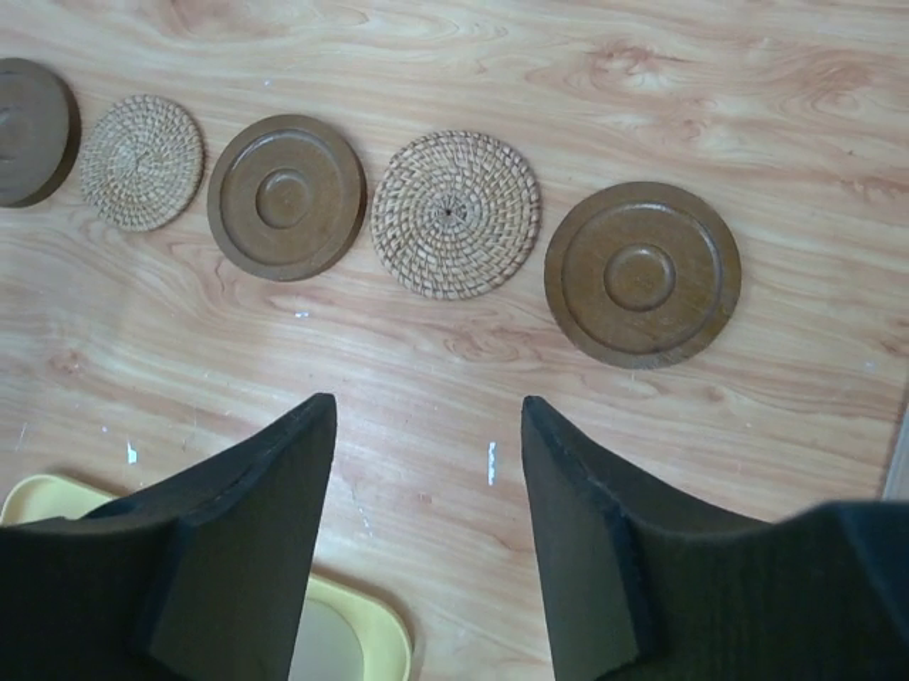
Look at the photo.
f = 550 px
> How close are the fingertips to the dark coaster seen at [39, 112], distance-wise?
43.0 cm
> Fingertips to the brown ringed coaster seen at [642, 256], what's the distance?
21.8 cm
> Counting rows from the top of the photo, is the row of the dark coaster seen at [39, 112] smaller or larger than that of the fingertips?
Smaller
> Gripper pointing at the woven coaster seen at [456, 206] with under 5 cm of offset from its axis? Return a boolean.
False
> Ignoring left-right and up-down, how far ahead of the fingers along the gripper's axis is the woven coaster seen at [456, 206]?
20.3 cm
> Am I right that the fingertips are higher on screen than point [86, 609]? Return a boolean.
True
